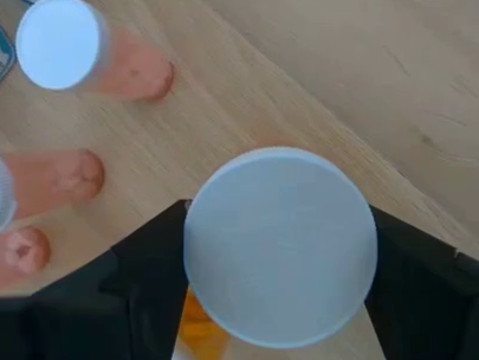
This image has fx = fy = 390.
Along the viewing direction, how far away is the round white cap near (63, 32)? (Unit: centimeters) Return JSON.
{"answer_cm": 11}
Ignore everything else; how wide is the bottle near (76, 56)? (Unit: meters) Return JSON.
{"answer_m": 0.02}
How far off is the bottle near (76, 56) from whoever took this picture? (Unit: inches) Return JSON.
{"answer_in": 4}
